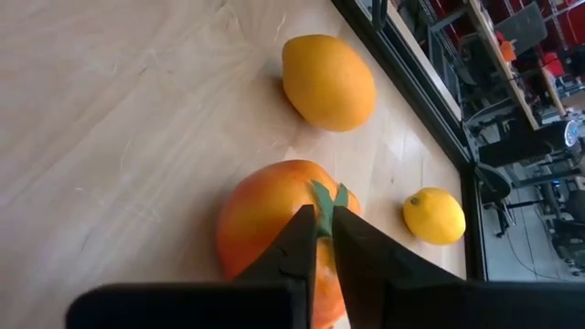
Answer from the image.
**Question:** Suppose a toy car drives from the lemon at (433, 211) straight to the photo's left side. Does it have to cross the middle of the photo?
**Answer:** yes

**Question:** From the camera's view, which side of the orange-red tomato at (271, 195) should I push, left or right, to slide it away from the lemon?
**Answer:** right

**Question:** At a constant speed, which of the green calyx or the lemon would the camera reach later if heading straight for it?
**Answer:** the lemon

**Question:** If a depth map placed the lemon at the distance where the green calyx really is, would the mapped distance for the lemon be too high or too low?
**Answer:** too low

